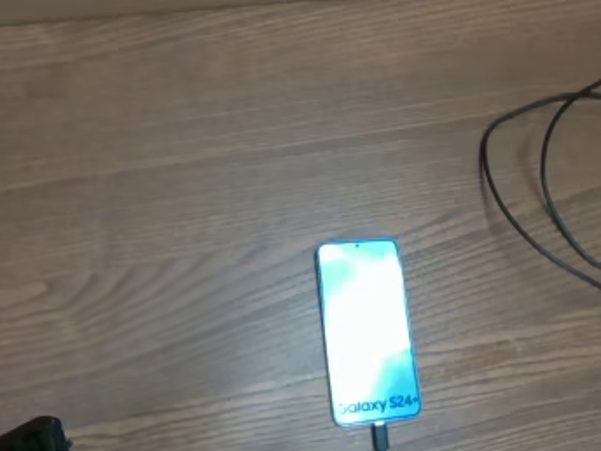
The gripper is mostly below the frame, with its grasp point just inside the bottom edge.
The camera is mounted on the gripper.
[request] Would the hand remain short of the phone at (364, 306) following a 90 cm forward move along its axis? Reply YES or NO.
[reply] NO
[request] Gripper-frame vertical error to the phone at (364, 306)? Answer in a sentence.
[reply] The up/down move of the end effector in its own frame that lines it up with the phone at (364, 306) is 19.4 cm down.
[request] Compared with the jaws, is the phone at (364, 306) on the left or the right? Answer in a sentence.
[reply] For alignment with the phone at (364, 306), the direction of travel is right.
